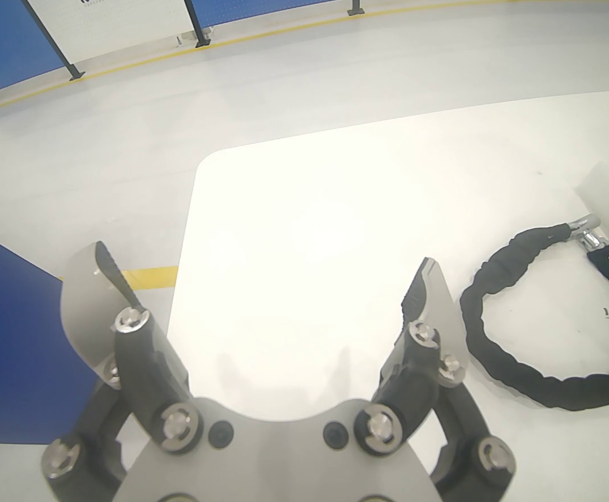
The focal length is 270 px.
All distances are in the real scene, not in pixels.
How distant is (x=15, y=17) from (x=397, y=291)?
13.206ft

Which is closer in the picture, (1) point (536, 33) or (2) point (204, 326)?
(2) point (204, 326)

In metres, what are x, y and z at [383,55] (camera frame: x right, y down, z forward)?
(0.571, -1.403, 1.918)

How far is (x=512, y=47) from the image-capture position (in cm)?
180.4

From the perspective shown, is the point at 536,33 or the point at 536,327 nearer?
the point at 536,327

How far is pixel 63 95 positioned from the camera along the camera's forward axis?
2.382 metres

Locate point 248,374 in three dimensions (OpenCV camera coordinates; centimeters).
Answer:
(-6.0, 13.4, 28.8)

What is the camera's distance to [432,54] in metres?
1.857

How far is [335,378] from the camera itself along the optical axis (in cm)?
27.8

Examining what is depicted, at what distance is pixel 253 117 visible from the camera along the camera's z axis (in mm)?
1705

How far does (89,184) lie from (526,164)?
6.740 ft

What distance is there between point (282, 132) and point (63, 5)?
2.656 m

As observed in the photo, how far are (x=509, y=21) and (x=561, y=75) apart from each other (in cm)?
86.7

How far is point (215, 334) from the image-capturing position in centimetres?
31.5

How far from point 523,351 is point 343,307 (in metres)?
0.180

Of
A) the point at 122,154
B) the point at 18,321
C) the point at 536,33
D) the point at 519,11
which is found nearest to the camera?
the point at 18,321

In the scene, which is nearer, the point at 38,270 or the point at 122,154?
the point at 38,270

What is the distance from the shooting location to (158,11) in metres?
2.249

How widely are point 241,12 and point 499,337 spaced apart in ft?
10.517

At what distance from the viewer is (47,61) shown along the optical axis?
2426 mm

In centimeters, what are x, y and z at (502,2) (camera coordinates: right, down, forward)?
(175.7, -218.7, 225.3)

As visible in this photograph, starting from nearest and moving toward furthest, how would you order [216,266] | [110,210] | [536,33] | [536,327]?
[536,327]
[216,266]
[110,210]
[536,33]

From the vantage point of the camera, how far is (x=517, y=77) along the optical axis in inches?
63.48
